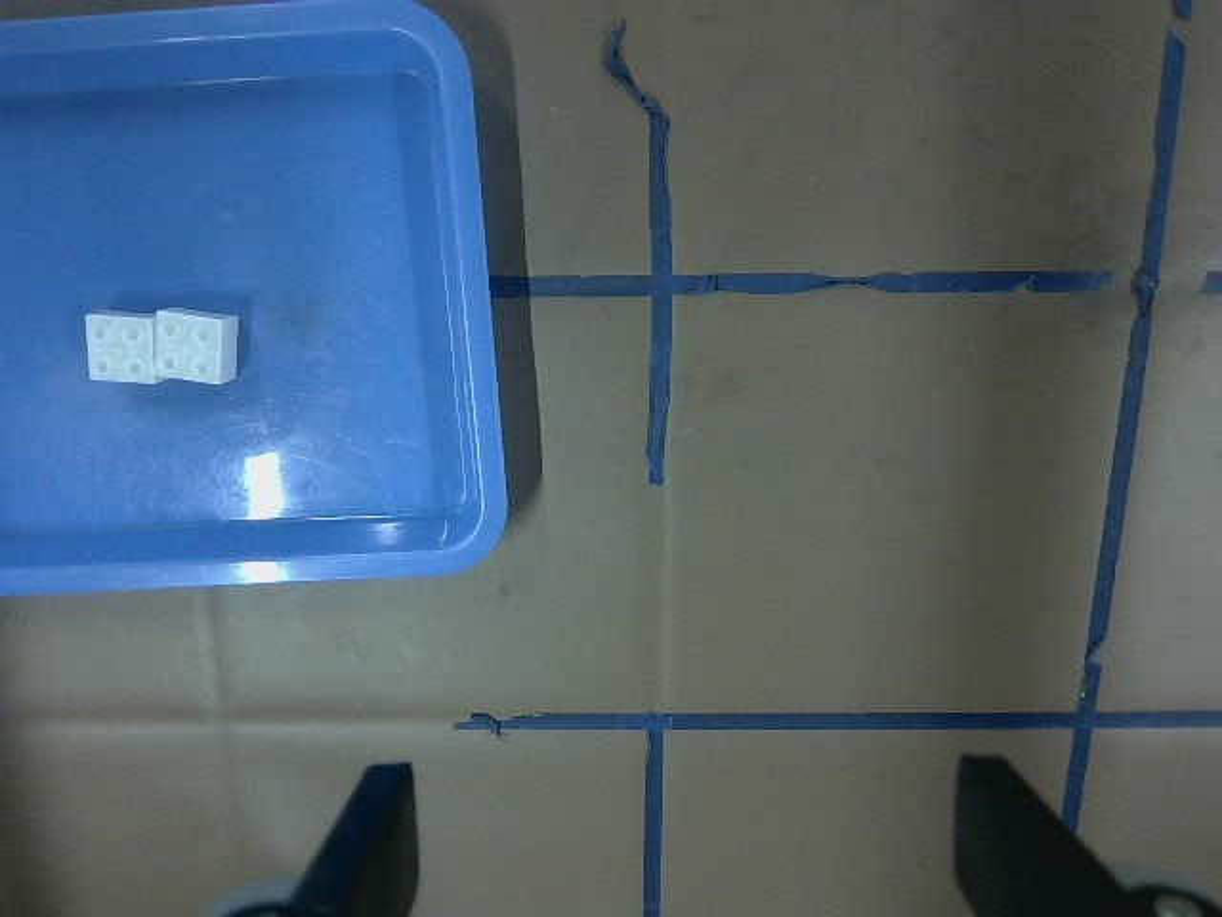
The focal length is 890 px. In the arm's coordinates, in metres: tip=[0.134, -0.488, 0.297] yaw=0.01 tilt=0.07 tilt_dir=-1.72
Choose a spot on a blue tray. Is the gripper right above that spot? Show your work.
Blue tray: pixel (264, 163)
Where the gripper would land: (645, 463)
Offset right in the image ≈ -0.180 m
Offset up in the image ≈ 0.153 m
Image right, in the arm's axes = (cos(yaw), sin(yaw)) = (cos(0.01), sin(0.01)) = (1.000, 0.010)
Image up, in the arm's axes = (-sin(yaw), cos(yaw)) = (-0.010, 1.000)
Move = offset right × image right + offset up × image up = -0.180 × (1.000, 0.010) + 0.153 × (-0.010, 1.000) = (-0.182, 0.151) m
New position = tip + move = (0.134, -0.488) + (-0.182, 0.151) = (-0.048, -0.337) m
Distance to move = √((-0.182)² + 0.151²) = 0.236 m
Lined up (within 0.02 m)? 0.236 ≥ 0.02, so no
